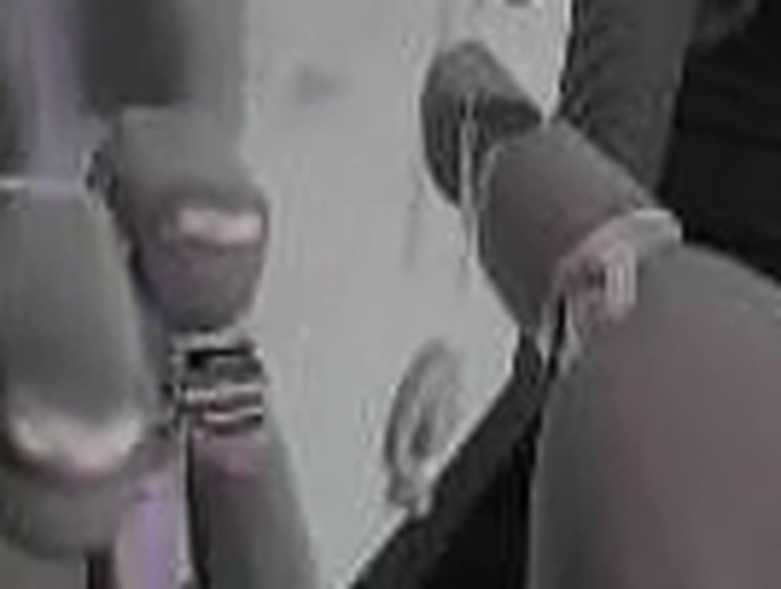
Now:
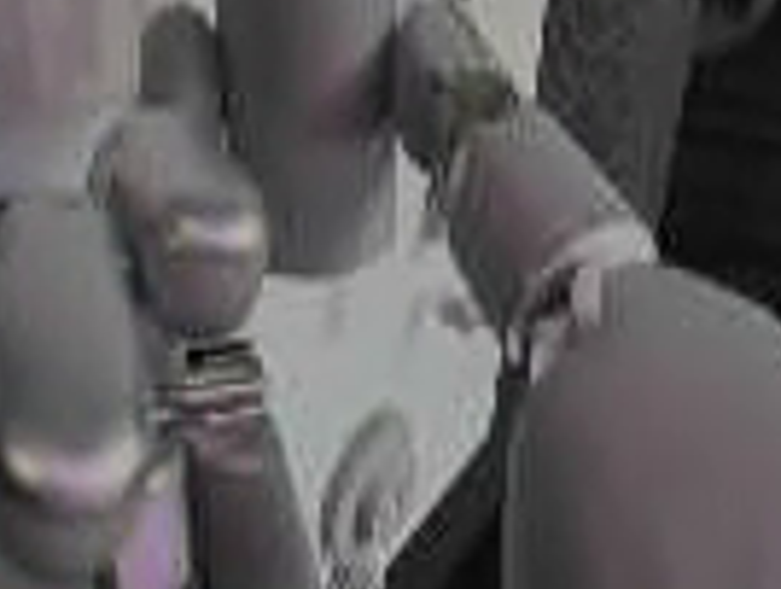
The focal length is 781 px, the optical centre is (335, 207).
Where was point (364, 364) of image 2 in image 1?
[422, 301]
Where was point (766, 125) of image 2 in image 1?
[751, 116]
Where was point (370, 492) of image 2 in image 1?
[425, 412]
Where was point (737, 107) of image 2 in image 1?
[723, 99]
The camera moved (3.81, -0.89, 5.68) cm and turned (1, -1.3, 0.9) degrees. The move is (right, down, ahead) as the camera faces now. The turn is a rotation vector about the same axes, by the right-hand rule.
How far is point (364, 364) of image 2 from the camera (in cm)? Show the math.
Same point in image 1: (422, 301)
Lens distortion: too large to triangulate
Depth by eye: about 30.8 cm
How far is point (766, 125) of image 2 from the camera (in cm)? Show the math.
Same point in image 1: (751, 116)
Lens distortion: too large to triangulate
Depth by eye: about 161.9 cm
